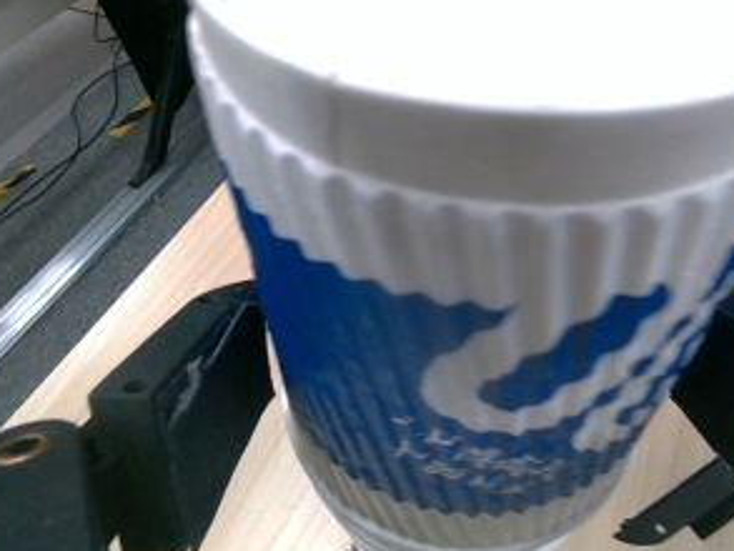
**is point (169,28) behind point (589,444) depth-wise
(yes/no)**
Yes.

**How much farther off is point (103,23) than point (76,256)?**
20.3 inches.

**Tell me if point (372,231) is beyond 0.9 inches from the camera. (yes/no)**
Yes.

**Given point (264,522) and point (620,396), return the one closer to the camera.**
Point (620,396).

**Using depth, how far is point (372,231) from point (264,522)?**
14.9 inches.

